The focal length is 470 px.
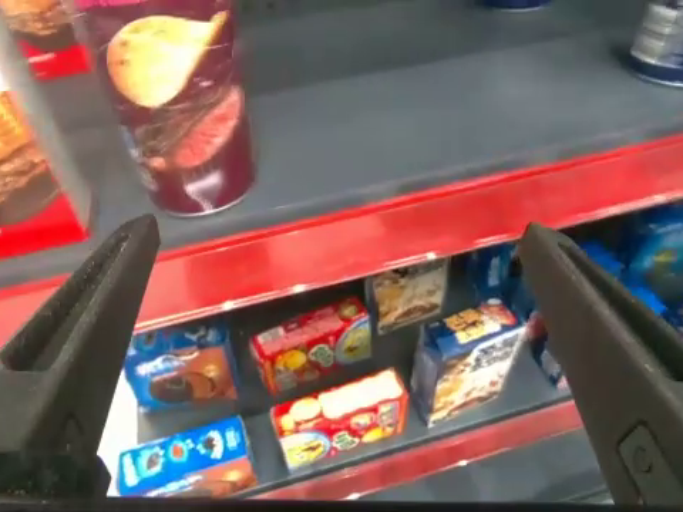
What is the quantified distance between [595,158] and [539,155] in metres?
0.033

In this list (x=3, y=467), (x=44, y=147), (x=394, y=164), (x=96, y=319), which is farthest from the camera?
(x=394, y=164)

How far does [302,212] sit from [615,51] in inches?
11.89

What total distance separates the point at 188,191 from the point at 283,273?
0.215 feet

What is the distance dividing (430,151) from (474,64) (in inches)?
5.01

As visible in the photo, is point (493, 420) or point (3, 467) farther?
point (493, 420)

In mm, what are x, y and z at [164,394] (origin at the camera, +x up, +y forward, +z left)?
(-166, 537, 212)

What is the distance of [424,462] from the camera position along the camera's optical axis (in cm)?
52.8

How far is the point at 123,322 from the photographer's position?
0.323 feet

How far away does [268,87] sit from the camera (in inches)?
13.44

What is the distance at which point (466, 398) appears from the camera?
521mm

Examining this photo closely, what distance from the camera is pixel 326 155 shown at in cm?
27.9

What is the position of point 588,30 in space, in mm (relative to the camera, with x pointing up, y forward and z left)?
(193, 417, -210)

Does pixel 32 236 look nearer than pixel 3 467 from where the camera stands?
No

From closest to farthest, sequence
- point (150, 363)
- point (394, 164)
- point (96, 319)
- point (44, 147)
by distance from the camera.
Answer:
point (96, 319) < point (44, 147) < point (394, 164) < point (150, 363)

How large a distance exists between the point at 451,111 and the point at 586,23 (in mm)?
217

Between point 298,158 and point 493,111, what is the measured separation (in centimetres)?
13.5

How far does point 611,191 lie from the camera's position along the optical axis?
0.954 ft

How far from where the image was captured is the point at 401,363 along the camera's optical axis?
0.598 m

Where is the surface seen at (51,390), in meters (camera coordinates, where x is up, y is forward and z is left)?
(-0.022, 0.070, 0.047)

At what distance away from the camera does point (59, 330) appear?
83 mm

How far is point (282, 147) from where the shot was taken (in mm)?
286

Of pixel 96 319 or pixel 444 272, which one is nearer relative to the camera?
pixel 96 319
